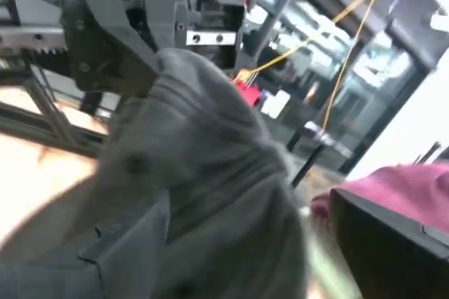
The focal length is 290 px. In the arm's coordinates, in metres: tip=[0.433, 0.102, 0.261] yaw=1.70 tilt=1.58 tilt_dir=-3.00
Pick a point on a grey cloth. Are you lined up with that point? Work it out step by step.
Grey cloth: at (203, 186)
Going straight down, the gripper lands at: (234, 235)
Error right in the image ~ -0.019 m
Error up in the image ~ 0.012 m
Image right, in the arm's axes = (cos(yaw), sin(yaw)) = (cos(1.70), sin(1.70)) = (-0.129, 0.992)
Image up, in the arm's axes = (-sin(yaw), cos(yaw)) = (-0.992, -0.129)
Move = error right * image right + error up * image up = -0.019 * (-0.129, 0.992) + 0.012 * (-0.992, -0.129) = (-0.009, -0.020) m
Goal = tip + move = (0.433, 0.102) + (-0.009, -0.020) = (0.424, 0.082) m
Distance to move = sqrt((-0.009)**2 + (-0.020)**2) = 0.022 m
Lined up (within 0.02 m)? 0.022 >= 0.02, so no
